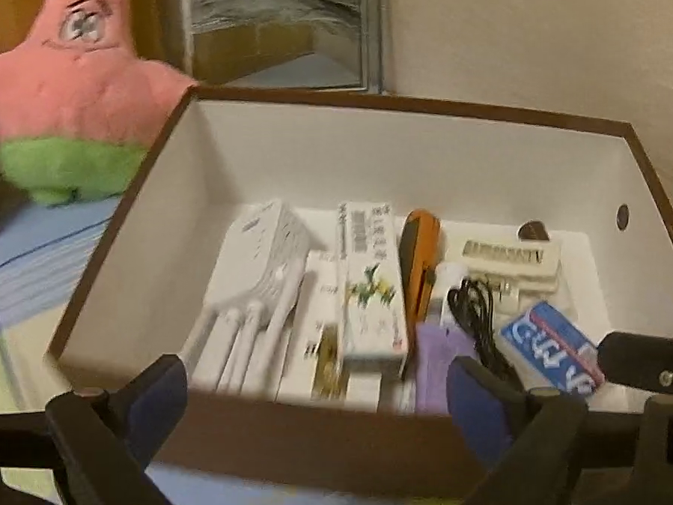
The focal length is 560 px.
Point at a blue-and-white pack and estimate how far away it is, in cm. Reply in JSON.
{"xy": [549, 345], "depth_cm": 33.3}
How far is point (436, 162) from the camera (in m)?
0.418
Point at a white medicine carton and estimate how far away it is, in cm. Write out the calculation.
Location: (370, 293)
Edges: (340, 290), (402, 289)
Span in pixels = √((402 − 340)² + (290 − 289)²) = 62 px
Physical span ≈ 3.7 cm
Distance from the camera = focal length × physical span / span in pixels = 560 × 3.7 / 62 = 33.4 cm
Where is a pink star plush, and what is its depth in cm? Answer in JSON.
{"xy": [77, 69], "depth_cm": 40.6}
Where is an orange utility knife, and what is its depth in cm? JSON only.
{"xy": [418, 262], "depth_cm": 38.9}
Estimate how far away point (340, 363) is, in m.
0.311
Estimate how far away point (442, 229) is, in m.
0.454
